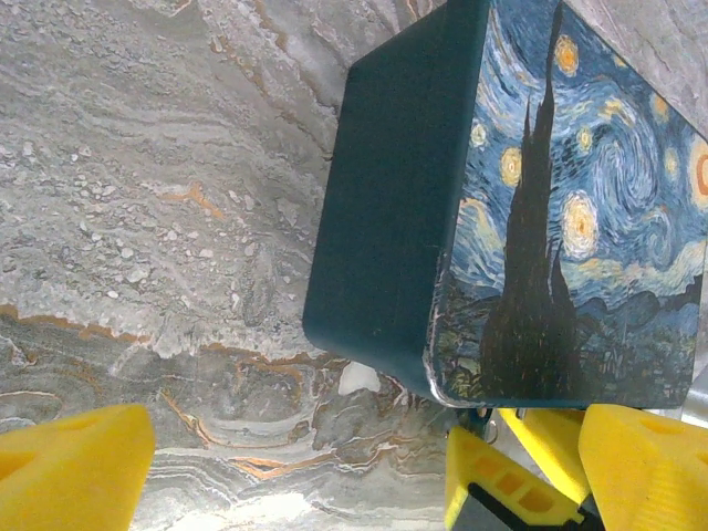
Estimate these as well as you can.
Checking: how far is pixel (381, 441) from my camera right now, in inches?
7.6 in
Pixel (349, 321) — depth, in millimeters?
139 mm
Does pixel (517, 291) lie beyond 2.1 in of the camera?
Yes
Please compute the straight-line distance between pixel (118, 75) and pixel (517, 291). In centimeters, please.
13.8 cm
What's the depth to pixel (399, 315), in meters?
0.117 m
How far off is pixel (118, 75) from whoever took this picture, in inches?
5.3 in
